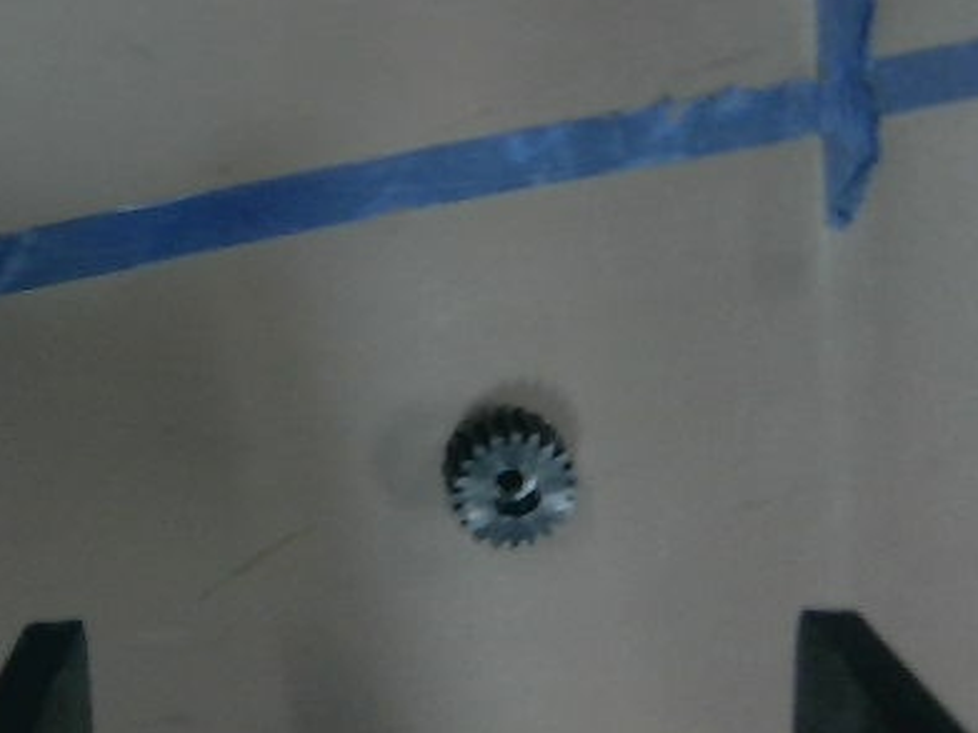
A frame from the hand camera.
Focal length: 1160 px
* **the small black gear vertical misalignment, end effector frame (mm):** up by 15
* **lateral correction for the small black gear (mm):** right by 15
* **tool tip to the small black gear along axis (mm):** 35
